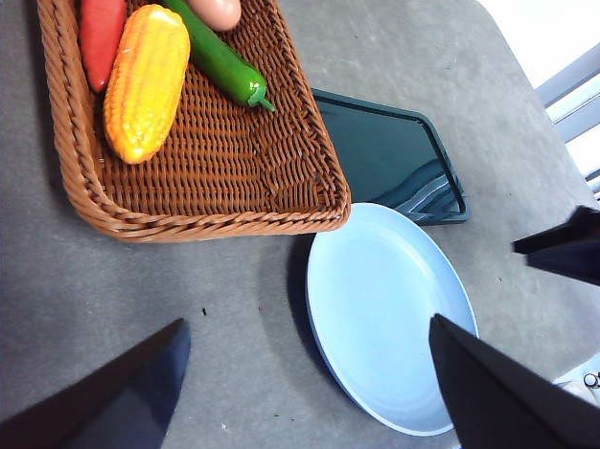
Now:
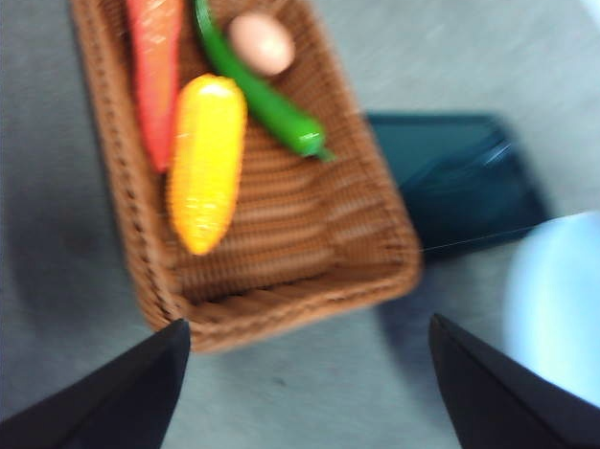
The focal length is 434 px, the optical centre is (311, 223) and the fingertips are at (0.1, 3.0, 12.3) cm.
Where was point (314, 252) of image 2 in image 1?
[250, 194]
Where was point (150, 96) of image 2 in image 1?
[97, 13]
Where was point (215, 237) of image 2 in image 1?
[151, 147]
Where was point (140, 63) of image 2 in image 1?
out of view
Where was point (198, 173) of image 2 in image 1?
[139, 83]
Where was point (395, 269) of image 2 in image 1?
[330, 209]
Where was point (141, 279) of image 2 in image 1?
[71, 161]
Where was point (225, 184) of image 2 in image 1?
[164, 97]
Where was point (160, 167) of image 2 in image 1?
[100, 83]
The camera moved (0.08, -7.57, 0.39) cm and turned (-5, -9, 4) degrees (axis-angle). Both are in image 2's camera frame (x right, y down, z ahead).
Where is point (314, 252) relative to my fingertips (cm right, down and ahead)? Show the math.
Match in image 1: (250, 194)
Lens distortion: small
Without the rotation = (250, 194) rotated by (5, 9, -4) degrees = (315, 158)
Parallax in y = 158 − 252 = -94 px
Pixels from centre = 158 − 223 = -65 px
Depth = (focal length × move down − pixels from centre × move ahead) / parallax = (434 × (-7.57) − (-65) × 0.39) / (-94) = (-3285.38 − (-25.35)) / (-94) = -3260.03 / (-94) = 34.7 cm
Right of the camera = (x − centre x) × depth / focal length = (314 − 311) × 34.7 / 434 = 0.2 cm
Down from the camera = (y − centre y) × depth / focal length = (252 − 223) × 34.7 / 434 = 2.3 cm
From the fingertips = (right, down, depth) − fingertips = (0.2, 2.3, 34.7) − (0.1, 3.0, 12.3) = (0.1, -0.7, 22.4) cm
Is that point where the fingertips would close? no
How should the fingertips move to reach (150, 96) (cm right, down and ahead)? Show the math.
Match in image 1: (97, 13)
Lens distortion: small
Without the rotation = (97, 13) rotated by (5, 9, -4) degrees = (154, -7)
Parallax in y = -7 − 96 = -103 px
Pixels from centre = -7 − 223 = -230 px
Depth = (focal length × move down − pixels from centre × move ahead) / parallax = (434 × (-7.57) − (-230) × 0.39) / (-103) = (-3285.38 − (-89.7)) / (-103) = -3195.68 / (-103) = 31.0 cm
Right of the camera = (x − centre x) × depth / focal length = (150 − 311) × 31.0 / 434 = -11.5 cm
Down from the camera = (y − centre y) × depth / focal length = (96 − 223) × 31.0 / 434 = -9.1 cm
From the fingertips = (right, down, depth) − fingertips = (-11.5, -9.1, 31.0) − (0.1, 3.0, 12.3) = (-11.6, -12.1, 18.7) cm
Is that point where the fingertips would close? no
